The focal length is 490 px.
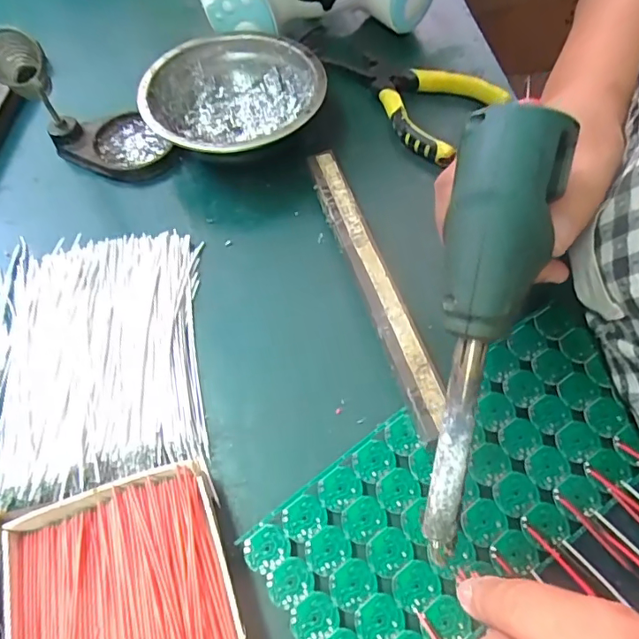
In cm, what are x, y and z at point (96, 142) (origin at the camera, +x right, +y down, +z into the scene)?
(-16.4, -12.9, 37.3)

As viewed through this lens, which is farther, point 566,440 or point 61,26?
point 61,26

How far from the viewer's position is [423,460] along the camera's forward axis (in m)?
0.246

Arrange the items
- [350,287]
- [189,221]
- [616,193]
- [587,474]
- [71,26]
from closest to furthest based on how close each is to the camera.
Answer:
[616,193] < [587,474] < [350,287] < [189,221] < [71,26]

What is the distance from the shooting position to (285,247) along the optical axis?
0.332m

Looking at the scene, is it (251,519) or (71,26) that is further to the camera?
(71,26)

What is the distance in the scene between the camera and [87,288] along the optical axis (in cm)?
30.5

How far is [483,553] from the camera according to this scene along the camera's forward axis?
0.727ft

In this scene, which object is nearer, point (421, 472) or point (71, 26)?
point (421, 472)

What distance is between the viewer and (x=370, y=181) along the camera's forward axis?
363mm

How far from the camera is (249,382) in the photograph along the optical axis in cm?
28.0

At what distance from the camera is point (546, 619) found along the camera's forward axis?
156 millimetres

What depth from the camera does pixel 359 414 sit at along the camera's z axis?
0.268 metres

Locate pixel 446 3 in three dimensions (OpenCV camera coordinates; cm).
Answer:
(10.3, -25.5, 40.5)

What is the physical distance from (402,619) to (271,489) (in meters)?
0.086

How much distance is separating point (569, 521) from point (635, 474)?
1.70 inches

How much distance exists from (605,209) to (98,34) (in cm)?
63.5

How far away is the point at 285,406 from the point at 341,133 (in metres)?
0.222

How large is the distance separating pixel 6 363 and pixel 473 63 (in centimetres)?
39.9

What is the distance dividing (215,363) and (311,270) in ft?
0.284

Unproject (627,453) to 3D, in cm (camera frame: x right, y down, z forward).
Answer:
(15.4, 6.7, 23.9)

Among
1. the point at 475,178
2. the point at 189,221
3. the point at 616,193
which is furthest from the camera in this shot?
the point at 189,221

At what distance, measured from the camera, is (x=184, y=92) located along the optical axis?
378mm
